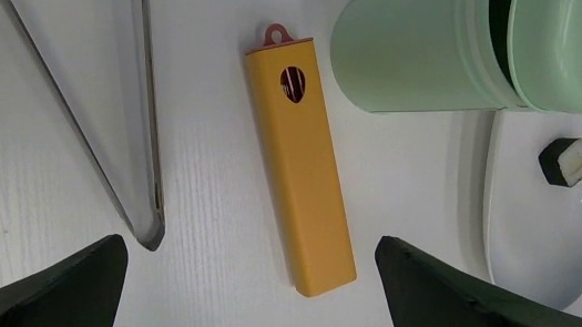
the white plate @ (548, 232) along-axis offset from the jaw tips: 18.9 centimeters.
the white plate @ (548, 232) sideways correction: Right by 31.5 centimeters.
